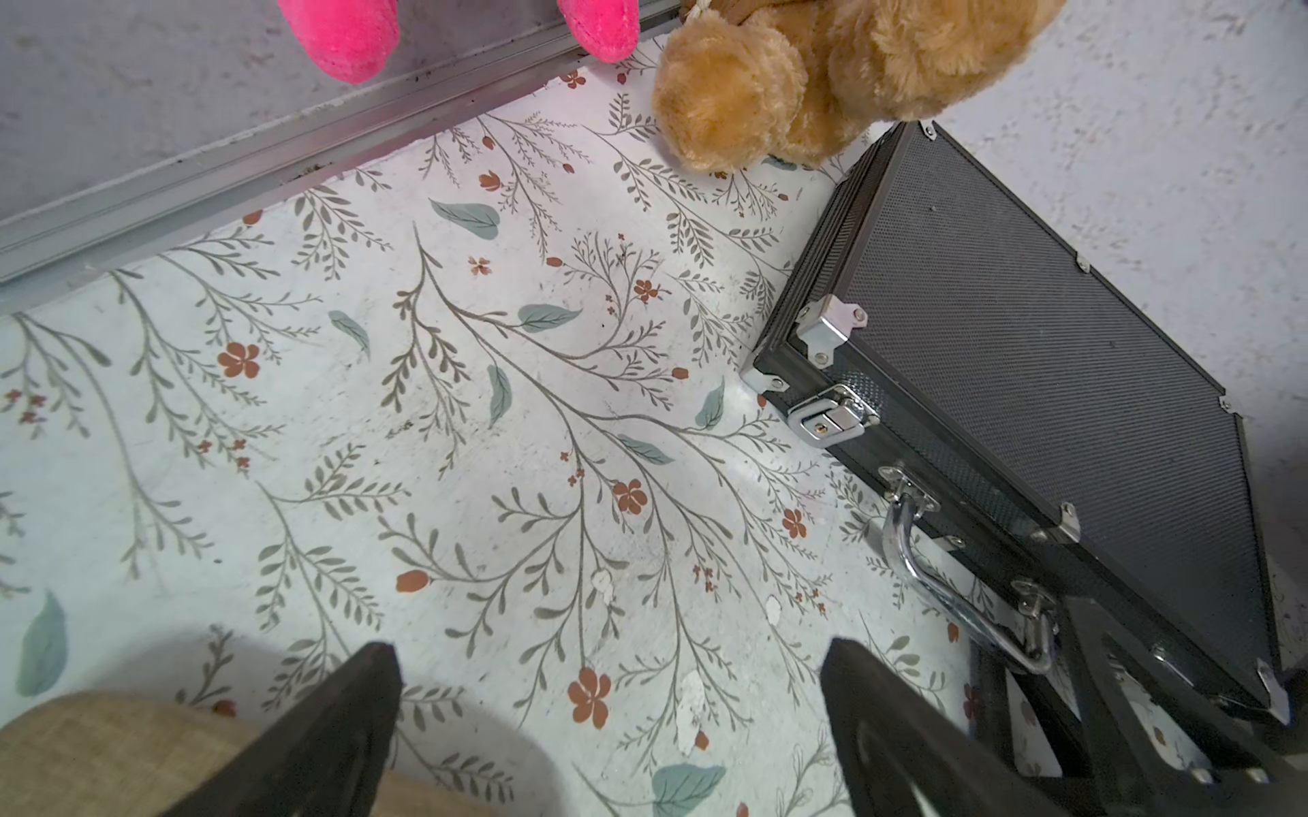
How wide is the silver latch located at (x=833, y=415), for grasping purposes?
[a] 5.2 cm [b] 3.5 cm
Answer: [b]
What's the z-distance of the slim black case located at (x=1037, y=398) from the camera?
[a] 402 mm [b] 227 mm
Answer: [b]
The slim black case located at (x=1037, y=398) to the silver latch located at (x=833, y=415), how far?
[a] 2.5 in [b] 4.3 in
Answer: [b]
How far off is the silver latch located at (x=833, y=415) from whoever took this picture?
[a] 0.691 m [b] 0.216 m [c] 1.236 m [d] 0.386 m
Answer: [b]
